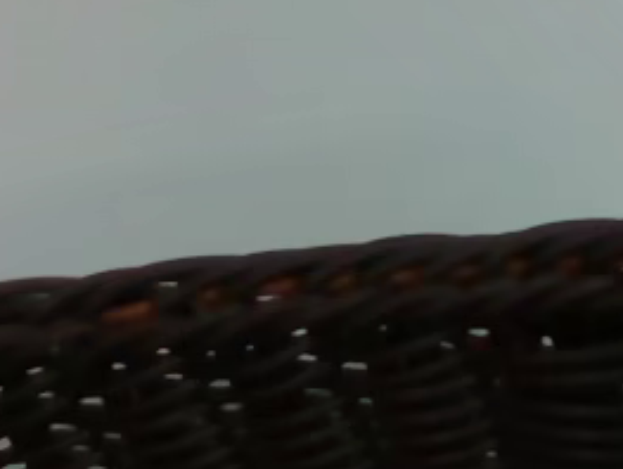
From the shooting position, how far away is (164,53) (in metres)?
0.390

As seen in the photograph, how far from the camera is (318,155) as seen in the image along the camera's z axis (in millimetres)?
354

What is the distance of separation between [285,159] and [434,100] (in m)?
0.039

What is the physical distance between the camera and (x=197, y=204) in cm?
35.8

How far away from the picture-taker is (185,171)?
0.365 metres

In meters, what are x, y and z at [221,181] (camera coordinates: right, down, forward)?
(-0.022, -0.013, 0.360)

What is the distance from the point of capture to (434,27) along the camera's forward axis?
14.33 inches

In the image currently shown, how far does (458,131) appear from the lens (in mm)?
344

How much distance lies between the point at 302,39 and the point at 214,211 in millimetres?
54

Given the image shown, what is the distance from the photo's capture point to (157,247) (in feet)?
1.164

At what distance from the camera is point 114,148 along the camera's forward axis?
378mm

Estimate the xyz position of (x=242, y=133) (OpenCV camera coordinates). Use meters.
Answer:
(-0.017, -0.025, 0.365)

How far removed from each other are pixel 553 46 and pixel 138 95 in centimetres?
11.0

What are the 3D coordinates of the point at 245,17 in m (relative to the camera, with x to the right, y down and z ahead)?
(-0.017, -0.057, 0.387)

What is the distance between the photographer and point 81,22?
0.406 m

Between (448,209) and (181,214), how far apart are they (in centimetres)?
6.8
